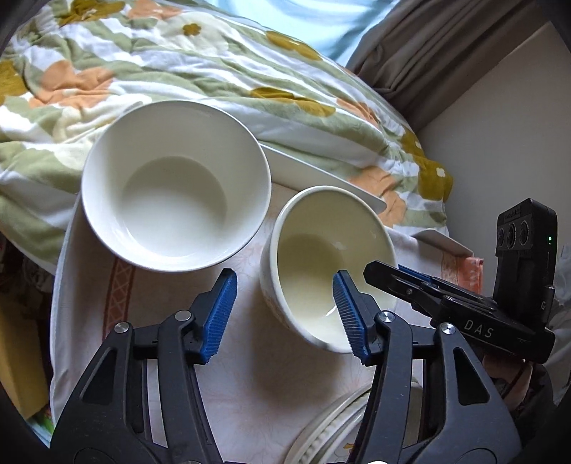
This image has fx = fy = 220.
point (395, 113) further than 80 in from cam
No
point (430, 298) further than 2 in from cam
Yes
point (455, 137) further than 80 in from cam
No
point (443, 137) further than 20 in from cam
Yes
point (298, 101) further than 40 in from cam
No
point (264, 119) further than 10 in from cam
Yes
